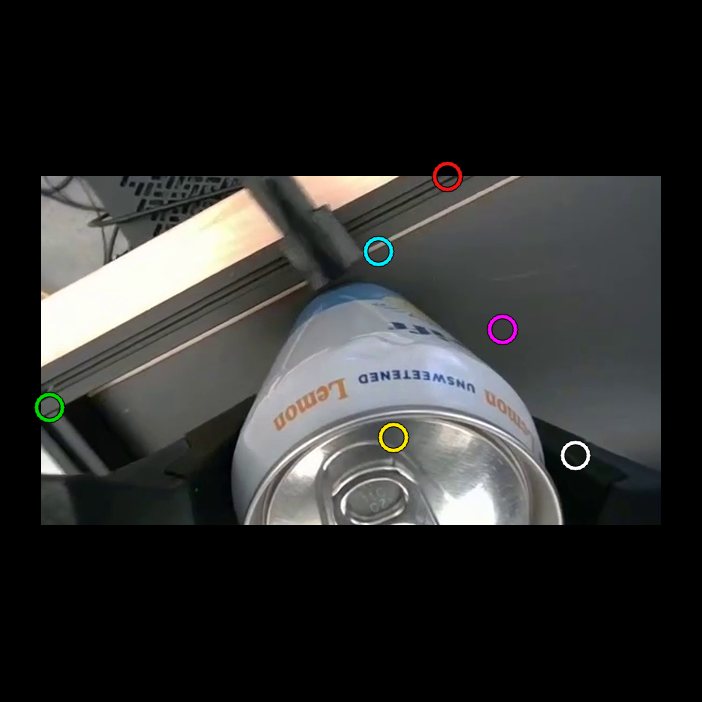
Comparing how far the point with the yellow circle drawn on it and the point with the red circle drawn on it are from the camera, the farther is the point with the red circle drawn on it.
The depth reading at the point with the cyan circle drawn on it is six inches.
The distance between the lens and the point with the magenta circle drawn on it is seven inches.
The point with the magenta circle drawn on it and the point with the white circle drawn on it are four inches apart.
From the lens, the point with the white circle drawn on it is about three inches away.
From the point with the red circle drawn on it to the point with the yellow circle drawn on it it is four inches.
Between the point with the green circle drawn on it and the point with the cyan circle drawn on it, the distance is six inches.
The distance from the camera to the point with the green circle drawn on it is six inches.
